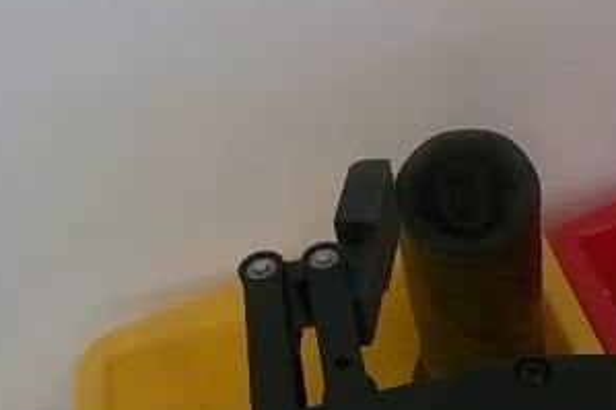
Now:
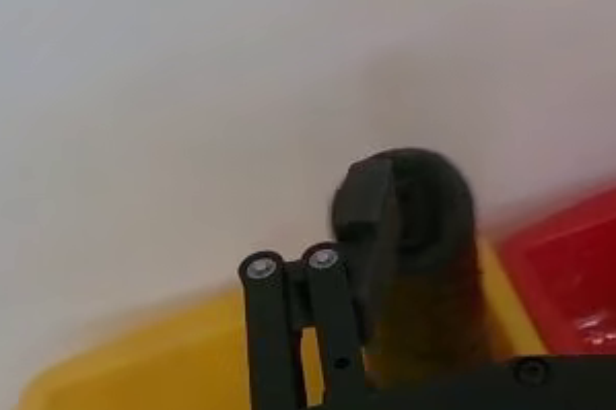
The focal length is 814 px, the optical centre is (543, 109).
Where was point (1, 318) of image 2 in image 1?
[64, 282]
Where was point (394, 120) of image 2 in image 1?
[453, 102]
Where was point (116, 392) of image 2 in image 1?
[171, 361]
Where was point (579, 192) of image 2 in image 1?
out of view
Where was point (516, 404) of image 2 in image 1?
on the gripper
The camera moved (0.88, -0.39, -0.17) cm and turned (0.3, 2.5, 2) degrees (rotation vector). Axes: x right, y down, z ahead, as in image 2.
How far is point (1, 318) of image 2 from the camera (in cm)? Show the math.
Match in image 1: (64, 282)
Lens distortion: too large to triangulate
Estimated depth ≈ 29.5 cm
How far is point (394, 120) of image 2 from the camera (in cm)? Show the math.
Match in image 1: (453, 102)
Lens distortion: small
Without the rotation = (453, 102) rotated by (-0.3, -2.5, -2) degrees = (417, 110)
Shift in x = 417 - 394 = 23 px
Pixels from centre = 417 - 543 = -126 px
Depth = (focal length * move right - pixels from centre * move ahead) / shift = (814 * 0.88 - (-126) * (-0.17)) / 23 = (716.32 - 21.42) / 23 = 694.9 / 23 = 30.2 cm
